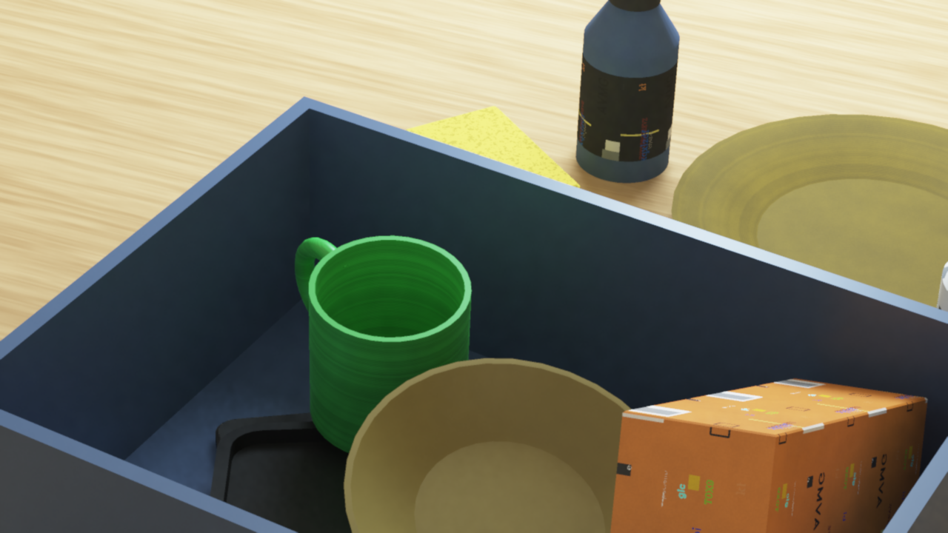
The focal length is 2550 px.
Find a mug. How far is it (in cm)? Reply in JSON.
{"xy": [377, 306], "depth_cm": 127.3}
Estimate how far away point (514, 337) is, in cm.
133.1
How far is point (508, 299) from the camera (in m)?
1.320
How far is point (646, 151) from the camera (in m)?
1.486
